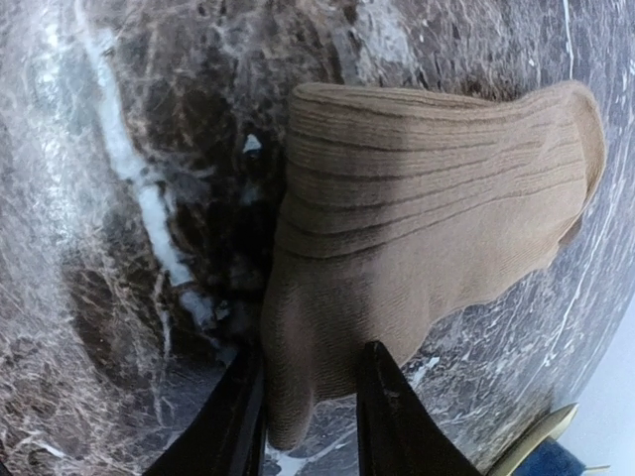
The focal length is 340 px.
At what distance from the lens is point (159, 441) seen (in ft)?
0.294

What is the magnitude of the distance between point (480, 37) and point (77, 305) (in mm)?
132

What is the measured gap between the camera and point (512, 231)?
0.108m

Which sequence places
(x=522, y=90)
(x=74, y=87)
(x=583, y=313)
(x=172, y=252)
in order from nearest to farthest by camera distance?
1. (x=74, y=87)
2. (x=172, y=252)
3. (x=522, y=90)
4. (x=583, y=313)

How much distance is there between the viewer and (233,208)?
0.241ft

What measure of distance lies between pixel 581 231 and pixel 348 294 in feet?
0.574

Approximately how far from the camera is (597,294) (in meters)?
0.230

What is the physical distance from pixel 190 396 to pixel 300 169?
70 millimetres

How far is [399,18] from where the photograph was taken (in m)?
0.071

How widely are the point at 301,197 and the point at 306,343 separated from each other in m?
0.037

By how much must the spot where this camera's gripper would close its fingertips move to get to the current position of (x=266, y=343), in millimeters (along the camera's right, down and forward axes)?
(-11, -4, 0)

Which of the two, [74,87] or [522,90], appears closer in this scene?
[74,87]

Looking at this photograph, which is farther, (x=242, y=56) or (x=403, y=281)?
(x=403, y=281)

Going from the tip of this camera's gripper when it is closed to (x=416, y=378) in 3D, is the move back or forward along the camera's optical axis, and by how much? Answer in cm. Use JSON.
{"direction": "forward", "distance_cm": 5.0}

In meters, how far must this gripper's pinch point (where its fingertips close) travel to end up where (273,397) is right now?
0.015

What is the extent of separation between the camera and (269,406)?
0.083 m

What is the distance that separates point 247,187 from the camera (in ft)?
0.239

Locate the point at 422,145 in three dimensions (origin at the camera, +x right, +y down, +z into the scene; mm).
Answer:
(28, -23, 77)

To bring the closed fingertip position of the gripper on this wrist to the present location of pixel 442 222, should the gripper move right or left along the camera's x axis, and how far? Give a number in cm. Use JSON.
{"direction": "right", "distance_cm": 3.6}

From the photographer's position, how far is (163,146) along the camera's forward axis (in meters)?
0.062

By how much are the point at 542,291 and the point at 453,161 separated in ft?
0.425

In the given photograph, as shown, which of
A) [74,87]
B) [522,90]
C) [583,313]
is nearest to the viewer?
[74,87]

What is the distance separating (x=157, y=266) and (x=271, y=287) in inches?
1.08

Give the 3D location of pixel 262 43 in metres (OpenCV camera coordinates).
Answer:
(-0.009, -0.041, 0.062)

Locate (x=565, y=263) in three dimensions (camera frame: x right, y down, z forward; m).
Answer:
(0.152, 0.014, 0.161)

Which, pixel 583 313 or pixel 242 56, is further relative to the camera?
pixel 583 313

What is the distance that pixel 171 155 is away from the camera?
64mm
